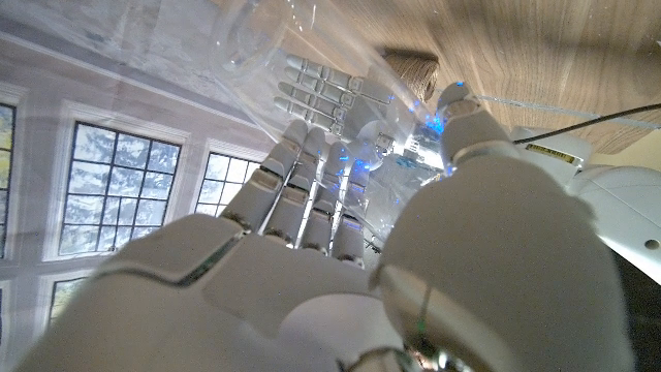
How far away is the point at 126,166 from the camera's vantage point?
0.494m

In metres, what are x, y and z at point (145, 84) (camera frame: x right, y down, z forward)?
(-0.386, -0.207, 0.469)

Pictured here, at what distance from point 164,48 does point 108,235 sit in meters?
0.402

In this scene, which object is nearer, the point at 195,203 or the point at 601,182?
the point at 601,182

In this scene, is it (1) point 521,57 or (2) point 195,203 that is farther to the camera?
(2) point 195,203

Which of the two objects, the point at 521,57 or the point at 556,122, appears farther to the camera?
the point at 556,122

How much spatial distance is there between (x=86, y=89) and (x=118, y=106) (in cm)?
4.6

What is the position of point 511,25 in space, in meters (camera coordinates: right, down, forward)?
(0.185, -0.162, 0.240)

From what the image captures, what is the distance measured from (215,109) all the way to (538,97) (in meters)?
0.655

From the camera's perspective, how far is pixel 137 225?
55.2 cm

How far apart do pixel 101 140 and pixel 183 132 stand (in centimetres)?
14.0

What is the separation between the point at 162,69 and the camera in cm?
48.0

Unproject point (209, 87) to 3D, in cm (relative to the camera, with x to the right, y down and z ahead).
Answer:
(-29.9, -23.5, 54.9)

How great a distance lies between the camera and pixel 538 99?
366 millimetres

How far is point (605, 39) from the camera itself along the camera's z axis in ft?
0.697

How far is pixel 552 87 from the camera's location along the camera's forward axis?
0.320 meters

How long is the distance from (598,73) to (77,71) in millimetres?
764

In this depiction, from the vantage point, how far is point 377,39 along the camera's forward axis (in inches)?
15.18

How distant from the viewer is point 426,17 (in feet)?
0.920

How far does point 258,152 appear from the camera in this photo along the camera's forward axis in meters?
0.699

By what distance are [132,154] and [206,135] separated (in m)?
0.150

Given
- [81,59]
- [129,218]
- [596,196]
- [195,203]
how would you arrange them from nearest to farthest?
1. [596,196]
2. [81,59]
3. [129,218]
4. [195,203]

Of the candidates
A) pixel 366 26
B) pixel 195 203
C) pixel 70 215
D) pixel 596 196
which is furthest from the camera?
pixel 195 203
